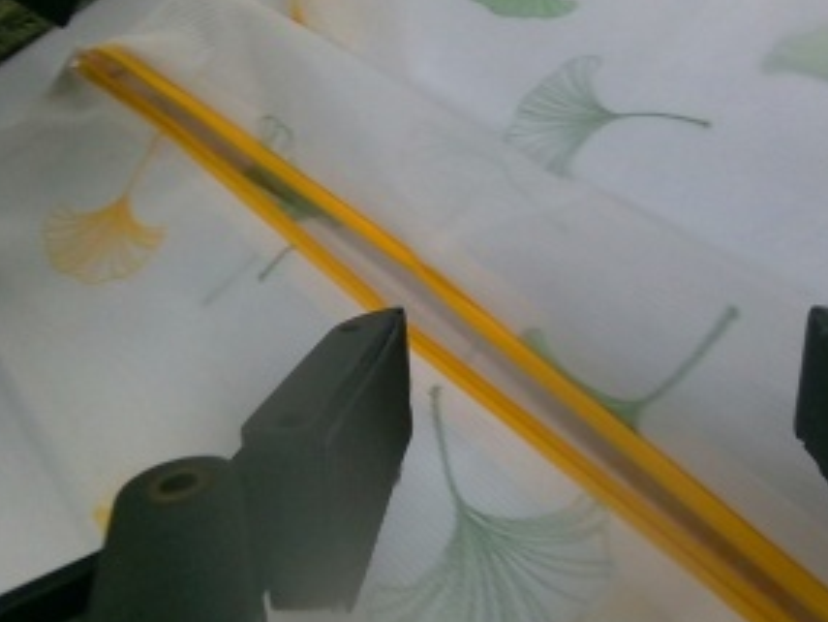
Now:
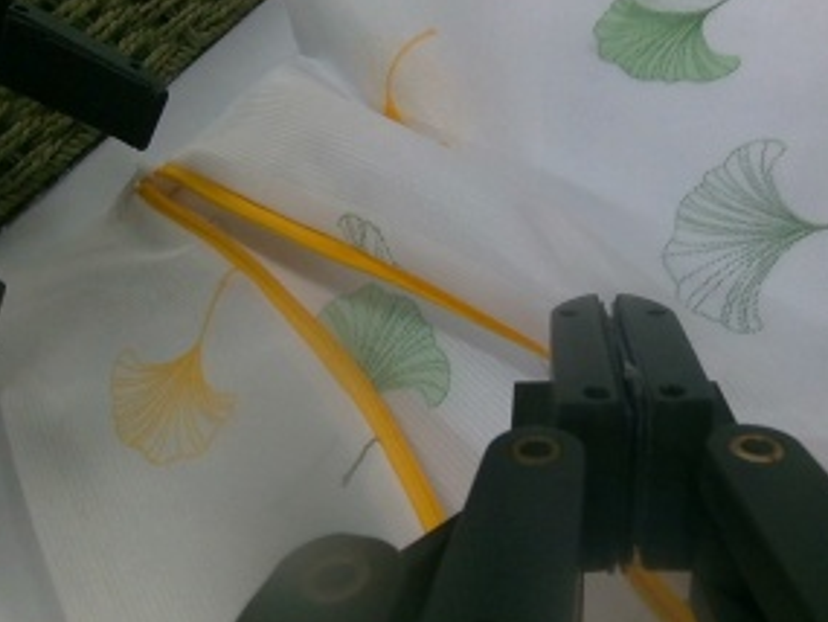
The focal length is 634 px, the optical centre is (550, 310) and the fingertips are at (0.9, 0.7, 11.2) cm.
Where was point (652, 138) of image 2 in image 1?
[505, 56]
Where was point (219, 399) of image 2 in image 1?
[149, 232]
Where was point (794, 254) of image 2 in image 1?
[600, 134]
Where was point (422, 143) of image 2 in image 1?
[322, 46]
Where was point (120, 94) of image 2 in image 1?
out of view
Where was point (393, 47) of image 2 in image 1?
out of view
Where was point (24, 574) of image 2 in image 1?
out of view
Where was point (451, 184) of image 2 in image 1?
[345, 81]
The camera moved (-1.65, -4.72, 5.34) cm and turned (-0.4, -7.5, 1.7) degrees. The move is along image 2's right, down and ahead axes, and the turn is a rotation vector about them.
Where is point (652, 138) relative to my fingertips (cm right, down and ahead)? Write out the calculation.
Same point in image 1: (505, 56)
Lens distortion: small
Without the rotation = (505, 56) rotated by (0.4, 7.5, -1.7) degrees = (580, 51)
Parallax in y = 51 - 138 = -87 px
Pixels from centre = 51 - 310 = -259 px
Depth = (focal length * move down - pixels from centre * move ahead) / parallax = (634 * (-4.72) - (-259) * 5.34) / (-87) = (-2992.48 - (-1383.06)) / (-87) = -1609.42 / (-87) = 18.5 cm
Right of the camera = (x - centre x) * depth / focal length = (652 - 550) * 18.5 / 634 = 3.0 cm
Down from the camera = (y - centre y) * depth / focal length = (138 - 310) * 18.5 / 634 = -5.0 cm
Offset = (right, down, depth) - fingertips = (3.0, -5.0, 18.5) - (0.9, 0.7, 11.2) = (2.1, -5.7, 7.3) cm
Would the fingertips close on that exact spot? no
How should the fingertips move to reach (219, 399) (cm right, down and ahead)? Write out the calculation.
Same point in image 1: (149, 232)
Lens distortion: small
Without the rotation = (149, 232) rotated by (0.4, 7.5, -1.7) degrees = (255, 243)
Parallax in y = 243 - 399 = -156 px
Pixels from centre = 243 - 310 = -67 px
Depth = (focal length * move down - pixels from centre * move ahead) / parallax = (634 * (-4.72) - (-67) * 5.34) / (-156) = (-2992.48 - (-357.78)) / (-156) = -2634.7 / (-156) = 16.9 cm
Right of the camera = (x - centre x) * depth / focal length = (219 - 550) * 16.9 / 634 = -8.8 cm
Down from the camera = (y - centre y) * depth / focal length = (399 - 310) * 16.9 / 634 = 2.4 cm
Offset = (right, down, depth) - fingertips = (-8.8, 2.4, 16.9) - (0.9, 0.7, 11.2) = (-9.7, 1.7, 5.7) cm
Would the fingertips close on that exact spot? no
